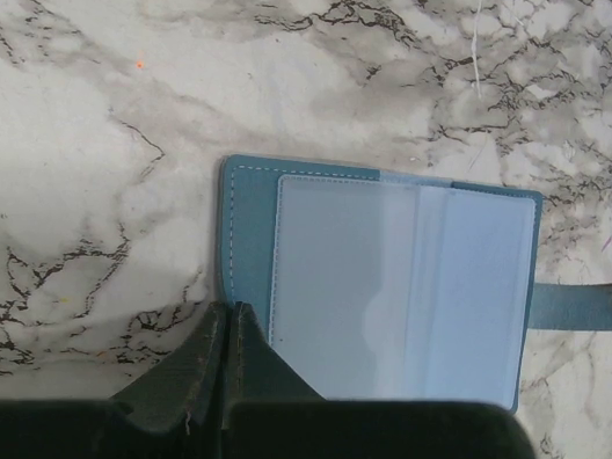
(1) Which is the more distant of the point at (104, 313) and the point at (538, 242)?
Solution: the point at (538, 242)
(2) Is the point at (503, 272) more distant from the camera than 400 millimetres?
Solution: no
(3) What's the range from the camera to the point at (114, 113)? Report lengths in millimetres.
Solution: about 130 millimetres
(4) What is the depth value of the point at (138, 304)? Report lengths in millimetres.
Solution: about 137 millimetres
